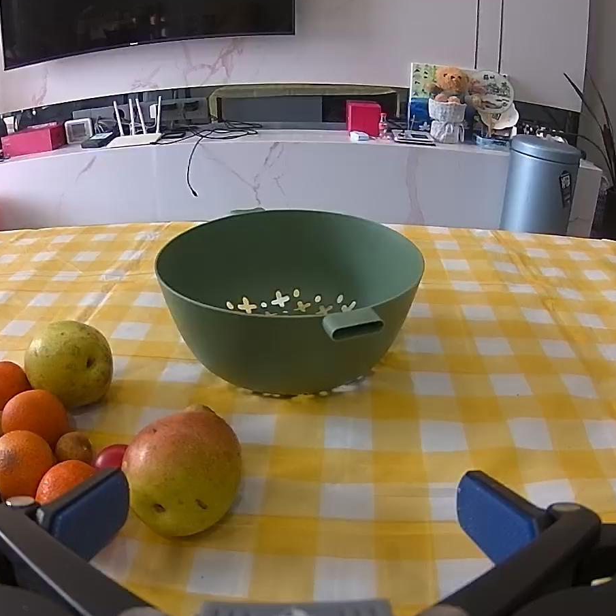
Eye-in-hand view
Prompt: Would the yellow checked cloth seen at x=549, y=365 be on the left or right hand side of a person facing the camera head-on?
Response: left

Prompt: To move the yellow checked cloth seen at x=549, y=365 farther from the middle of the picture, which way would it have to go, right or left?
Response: right

